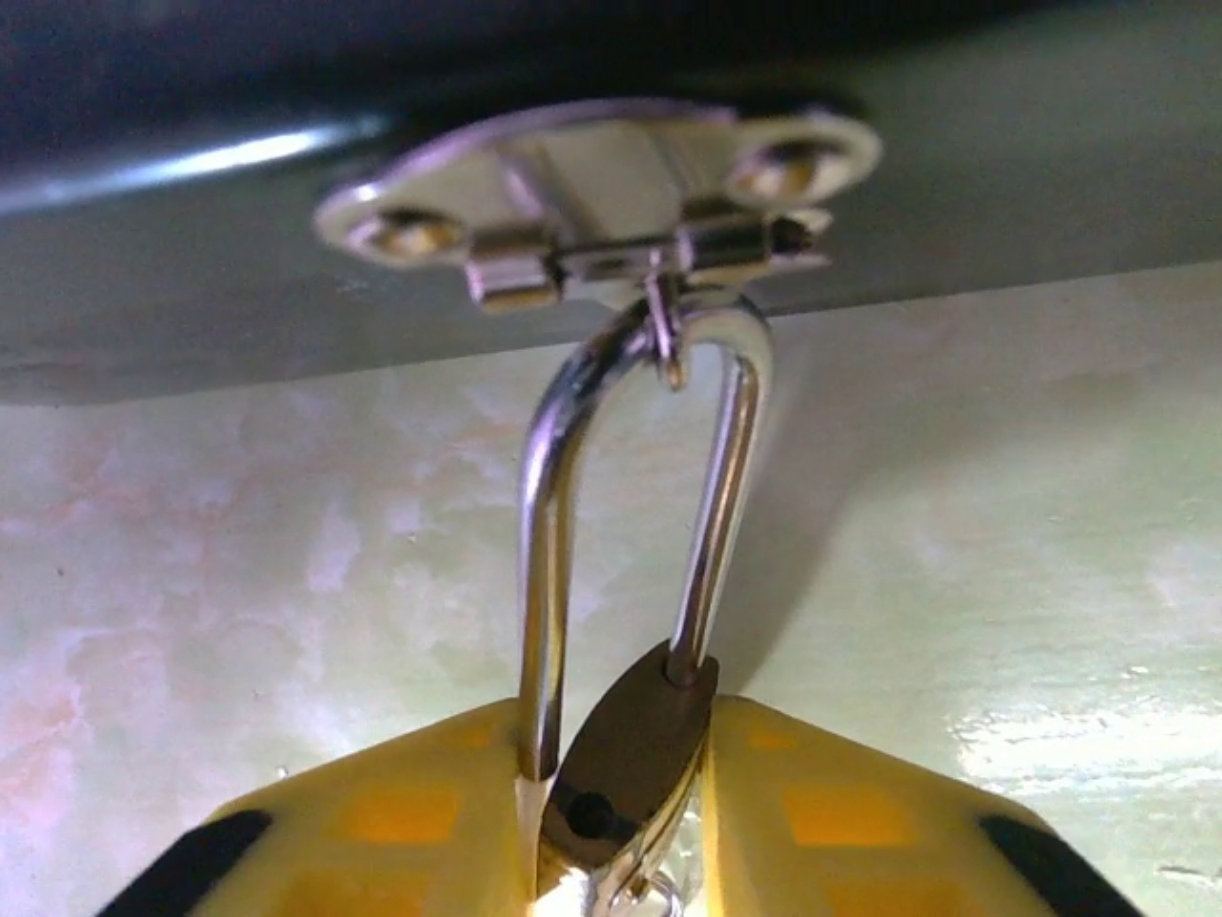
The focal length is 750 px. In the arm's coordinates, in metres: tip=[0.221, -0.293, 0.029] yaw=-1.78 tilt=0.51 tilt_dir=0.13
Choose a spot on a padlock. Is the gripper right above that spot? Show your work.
Padlock: at (631, 765)
Going straight down, the gripper lands at: (619, 692)
Gap right in the image ≈ 0.003 m
Gap up in the image ≈ -0.008 m
Image right, in the arm's axes = (cos(yaw), sin(yaw)) = (cos(-1.78), sin(-1.78)) = (-0.208, -0.978)
Image up, in the arm's axes = (-sin(yaw), cos(yaw)) = (0.978, -0.208)
Move = gap right · image right + gap up · image up = 0.003 · (-0.208, -0.978) + (-0.008) · (0.978, -0.208) = (-0.008, -0.001) m
Target = tip + move = (0.221, -0.293) + (-0.008, -0.001) = (0.213, -0.294) m
Distance to move = √((-0.008)² + (-0.001)²) = 0.008 m
Lined up (within 0.02 m)? 0.008 < 0.02, so yes
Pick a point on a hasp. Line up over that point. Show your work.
Hasp: at (592, 184)
Going straight down, the gripper lands at: (619, 692)
Gap right in the image ≈ 0.006 m, after correcting for the viewing angle (in raw pixels, the point is left of the landing spot)
Gap up in the image ≈ 0.048 m
Image right, in the arm's axes = (cos(yaw), sin(yaw)) = (cos(-1.78), sin(-1.78)) = (-0.208, -0.978)
Image up, in the arm's axes = (-sin(yaw), cos(yaw)) = (0.978, -0.208)
Move = gap right · image right + gap up · image up = 0.006 · (-0.208, -0.978) + 0.048 · (0.978, -0.208) = (0.046, -0.016) m
Target = tip + move = (0.221, -0.293) + (0.046, -0.016) = (0.267, -0.309) m
Distance to move = √(0.046² + (-0.016)²) = 0.049 m
Lined up before moving (within 0.02 m)? 0.049 ≥ 0.02, so no
